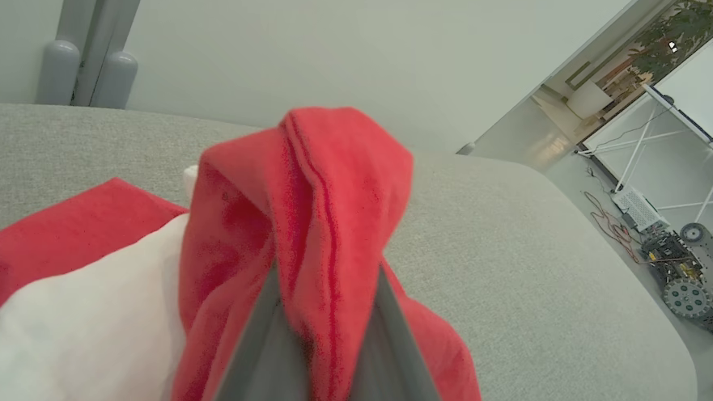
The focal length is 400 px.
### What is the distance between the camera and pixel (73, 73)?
Approx. 18.1 in.

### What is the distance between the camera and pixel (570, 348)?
Approx. 17.0 in.

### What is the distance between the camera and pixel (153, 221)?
Approx. 6.4 in.

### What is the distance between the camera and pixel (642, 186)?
Approx. 133.4 in.

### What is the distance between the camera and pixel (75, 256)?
Approx. 5.5 in.

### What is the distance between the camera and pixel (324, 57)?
Approx. 26.0 in.

